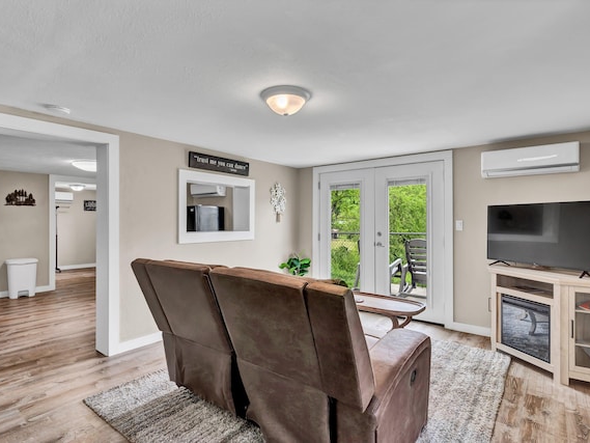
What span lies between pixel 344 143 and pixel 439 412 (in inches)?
106

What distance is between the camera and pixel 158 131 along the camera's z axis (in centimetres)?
328

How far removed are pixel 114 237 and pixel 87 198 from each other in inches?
276

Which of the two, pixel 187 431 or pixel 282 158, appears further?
pixel 282 158

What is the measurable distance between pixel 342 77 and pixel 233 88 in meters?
0.72

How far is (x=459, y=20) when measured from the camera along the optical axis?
4.84ft

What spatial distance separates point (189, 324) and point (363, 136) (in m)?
2.49

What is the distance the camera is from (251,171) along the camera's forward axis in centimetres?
472

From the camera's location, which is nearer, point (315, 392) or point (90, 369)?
point (315, 392)

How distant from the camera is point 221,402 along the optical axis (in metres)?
2.18

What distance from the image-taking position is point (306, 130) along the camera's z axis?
3.26m

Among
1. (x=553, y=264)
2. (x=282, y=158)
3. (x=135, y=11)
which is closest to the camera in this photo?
(x=135, y=11)

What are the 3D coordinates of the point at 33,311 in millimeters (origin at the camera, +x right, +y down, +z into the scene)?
(-3755, 1295, 4680)

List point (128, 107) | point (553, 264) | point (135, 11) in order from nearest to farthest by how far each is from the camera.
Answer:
point (135, 11), point (128, 107), point (553, 264)

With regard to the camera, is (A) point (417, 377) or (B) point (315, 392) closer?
(B) point (315, 392)

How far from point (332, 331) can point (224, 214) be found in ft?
10.9

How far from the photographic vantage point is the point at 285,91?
2185 millimetres

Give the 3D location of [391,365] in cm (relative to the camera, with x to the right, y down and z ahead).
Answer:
(48, 72, 168)

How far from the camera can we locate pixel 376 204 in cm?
469

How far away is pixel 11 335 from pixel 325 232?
13.7 feet

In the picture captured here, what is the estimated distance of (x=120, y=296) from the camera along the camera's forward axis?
3.24 m

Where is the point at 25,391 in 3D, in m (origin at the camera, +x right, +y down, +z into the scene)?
(-2.06, 1.30, 2.49)

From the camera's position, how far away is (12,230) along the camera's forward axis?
5.72 m
